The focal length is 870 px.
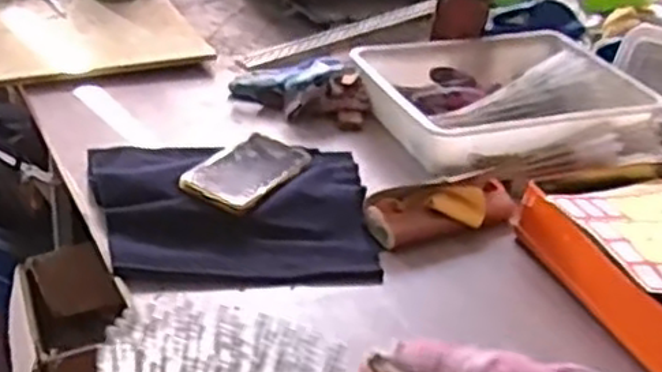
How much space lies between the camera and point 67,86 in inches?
42.39

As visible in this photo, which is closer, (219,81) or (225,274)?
(225,274)

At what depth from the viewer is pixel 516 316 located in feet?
2.67

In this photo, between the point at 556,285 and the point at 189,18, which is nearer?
the point at 556,285

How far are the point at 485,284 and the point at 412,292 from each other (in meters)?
0.07

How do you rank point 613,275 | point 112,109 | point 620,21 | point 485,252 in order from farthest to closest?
point 620,21 → point 112,109 → point 485,252 → point 613,275

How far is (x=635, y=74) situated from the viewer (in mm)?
1159

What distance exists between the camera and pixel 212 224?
0.84 m

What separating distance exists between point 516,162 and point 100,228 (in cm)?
45.9

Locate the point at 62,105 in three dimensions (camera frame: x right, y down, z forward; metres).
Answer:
(-0.326, -0.098, 1.036)

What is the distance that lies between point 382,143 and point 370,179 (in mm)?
72

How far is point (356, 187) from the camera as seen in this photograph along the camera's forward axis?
0.93m

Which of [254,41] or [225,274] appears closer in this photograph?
[225,274]

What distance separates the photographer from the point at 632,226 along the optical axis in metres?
0.83

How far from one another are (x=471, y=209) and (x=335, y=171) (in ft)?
0.51

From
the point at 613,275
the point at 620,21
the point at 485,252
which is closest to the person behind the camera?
the point at 613,275

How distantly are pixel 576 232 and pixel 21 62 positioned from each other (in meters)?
0.72

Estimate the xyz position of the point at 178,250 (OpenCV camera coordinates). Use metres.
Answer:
(-0.147, 0.062, 0.821)

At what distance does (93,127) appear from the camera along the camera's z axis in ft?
3.30

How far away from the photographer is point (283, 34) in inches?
51.70

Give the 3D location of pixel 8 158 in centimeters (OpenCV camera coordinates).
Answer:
(-49.4, -4.3, 129.8)

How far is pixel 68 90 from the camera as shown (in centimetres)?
106.6

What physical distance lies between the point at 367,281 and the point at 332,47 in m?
0.51
